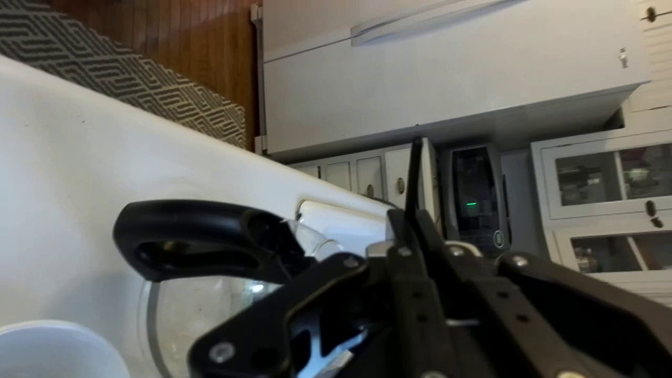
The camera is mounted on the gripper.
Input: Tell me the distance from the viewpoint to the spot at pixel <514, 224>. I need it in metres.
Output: 2.024 m from the camera.
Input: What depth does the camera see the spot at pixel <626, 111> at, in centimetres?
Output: Close to 182.4 cm.
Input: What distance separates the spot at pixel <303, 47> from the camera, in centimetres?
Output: It's about 210.1 cm away.
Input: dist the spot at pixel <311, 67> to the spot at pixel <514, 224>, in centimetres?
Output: Close to 135.8 cm.
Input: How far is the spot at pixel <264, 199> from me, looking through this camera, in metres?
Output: It's 0.484 m away.
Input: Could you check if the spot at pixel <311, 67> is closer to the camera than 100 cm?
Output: No
